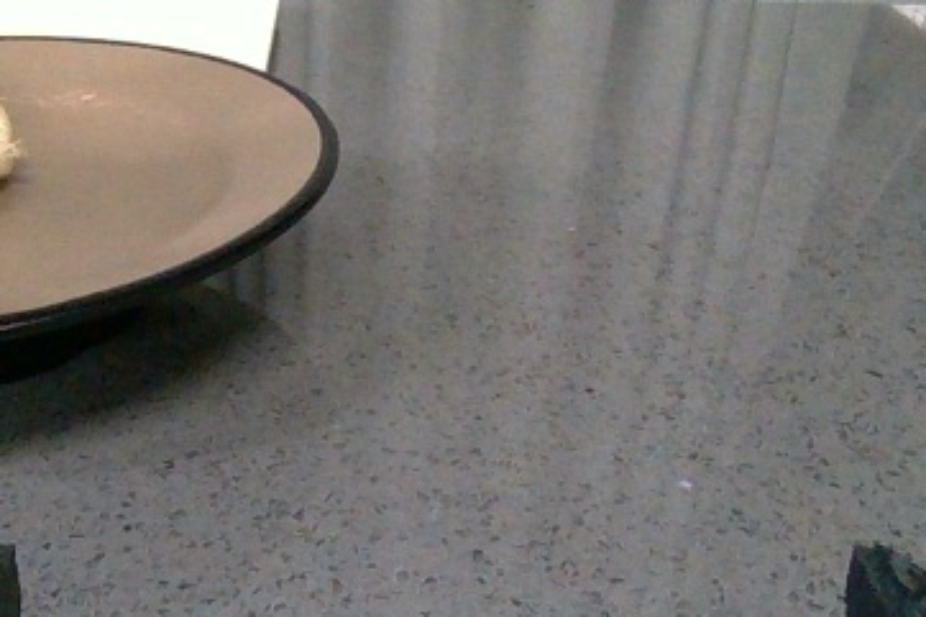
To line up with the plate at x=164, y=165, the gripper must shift left.
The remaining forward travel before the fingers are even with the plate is 9 inches.
